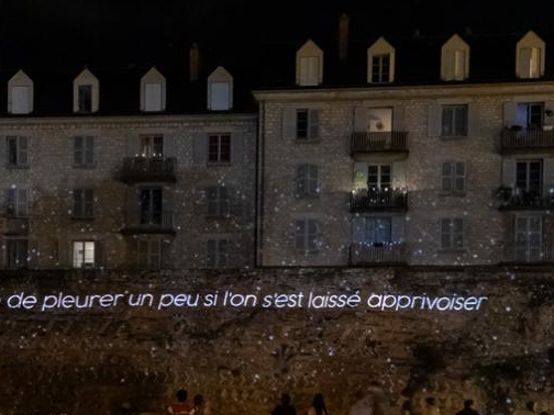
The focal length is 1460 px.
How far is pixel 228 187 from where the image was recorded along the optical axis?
32.6 m

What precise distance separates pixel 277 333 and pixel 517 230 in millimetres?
6293

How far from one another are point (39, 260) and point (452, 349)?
10.0 m

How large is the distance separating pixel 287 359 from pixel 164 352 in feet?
7.96

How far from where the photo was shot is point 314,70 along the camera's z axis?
32.6 meters

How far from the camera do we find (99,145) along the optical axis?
33143mm

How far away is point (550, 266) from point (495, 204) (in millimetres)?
1868

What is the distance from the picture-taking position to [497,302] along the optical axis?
93.0ft

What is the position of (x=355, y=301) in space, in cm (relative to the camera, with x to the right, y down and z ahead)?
(154, 184, 2852)

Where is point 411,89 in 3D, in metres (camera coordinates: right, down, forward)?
(2.96, -2.60, 32.08)

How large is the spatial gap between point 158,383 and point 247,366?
176cm

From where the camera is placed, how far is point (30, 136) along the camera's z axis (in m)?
33.3

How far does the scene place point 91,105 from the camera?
109ft

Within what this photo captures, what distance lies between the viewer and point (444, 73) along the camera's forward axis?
32074 mm

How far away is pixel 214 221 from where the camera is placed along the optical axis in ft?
106

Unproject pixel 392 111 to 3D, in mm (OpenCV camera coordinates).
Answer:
(2558, -2122, 32152)

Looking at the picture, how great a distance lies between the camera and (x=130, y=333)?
2884cm

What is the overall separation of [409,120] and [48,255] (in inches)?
338
